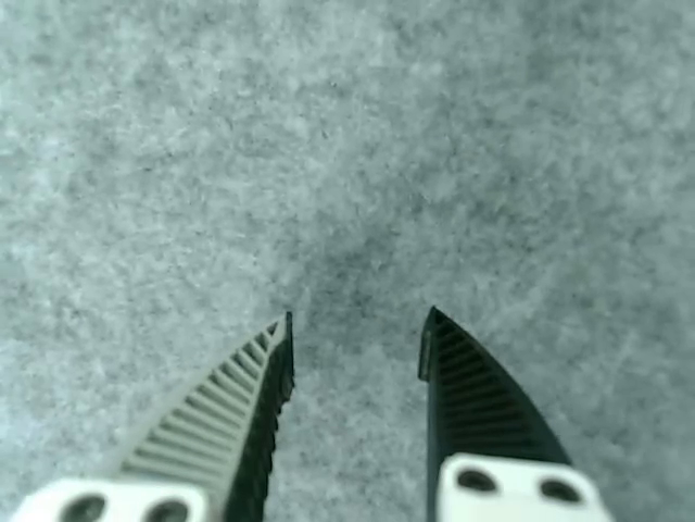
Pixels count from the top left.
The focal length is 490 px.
- camera to the spot at pixel [605, 63] distance pls
[millimetres]
- 124 millimeters.
- How far away from the viewer does the spot at pixel [274, 259] sit (millimetres)?
- 127 millimeters.
- If you stretched a string from the spot at pixel [532, 29] straight to the spot at pixel [605, 63], how long would it be (millimetres)?
- 21 millimeters.
- how far away is the spot at pixel [289, 158] from the camera in this shot
[millimetres]
- 124 millimeters.
